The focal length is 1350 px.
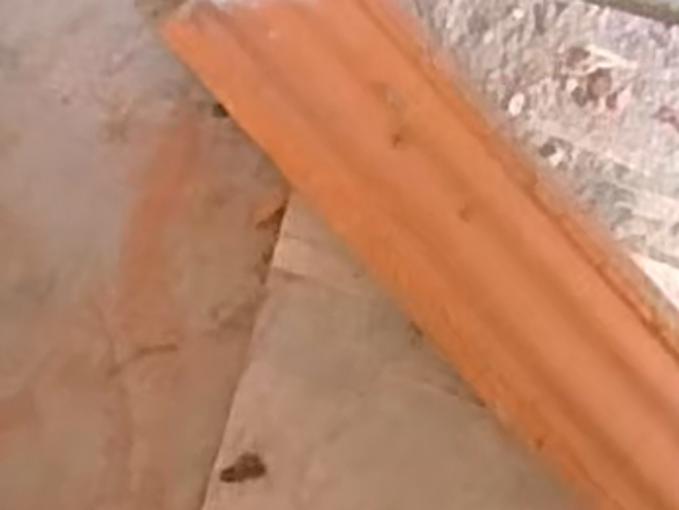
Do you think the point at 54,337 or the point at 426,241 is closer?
the point at 426,241

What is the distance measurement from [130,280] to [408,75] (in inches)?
4.54

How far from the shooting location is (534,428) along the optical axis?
1.300ft

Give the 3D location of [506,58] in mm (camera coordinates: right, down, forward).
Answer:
(50, -59, 407)

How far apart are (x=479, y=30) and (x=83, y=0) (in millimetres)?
127

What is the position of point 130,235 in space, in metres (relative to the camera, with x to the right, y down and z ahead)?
(-0.068, -0.006, 0.438)

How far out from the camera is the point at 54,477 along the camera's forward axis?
0.443 metres

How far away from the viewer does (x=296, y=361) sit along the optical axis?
1.372 ft

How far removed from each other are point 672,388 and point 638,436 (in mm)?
17

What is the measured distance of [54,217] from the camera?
43.9cm

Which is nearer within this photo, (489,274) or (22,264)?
(489,274)

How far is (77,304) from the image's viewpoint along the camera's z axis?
0.439 meters

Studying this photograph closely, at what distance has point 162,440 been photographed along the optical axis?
44.0cm

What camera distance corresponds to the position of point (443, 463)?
420 mm

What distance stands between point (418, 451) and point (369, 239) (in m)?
0.069

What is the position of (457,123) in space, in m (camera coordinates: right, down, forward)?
(0.034, -0.039, 0.394)

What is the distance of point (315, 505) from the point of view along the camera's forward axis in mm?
423

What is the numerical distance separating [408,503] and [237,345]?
7.3 cm

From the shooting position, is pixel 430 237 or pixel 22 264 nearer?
pixel 430 237

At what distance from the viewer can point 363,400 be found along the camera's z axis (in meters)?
0.419

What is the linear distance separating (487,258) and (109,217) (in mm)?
125
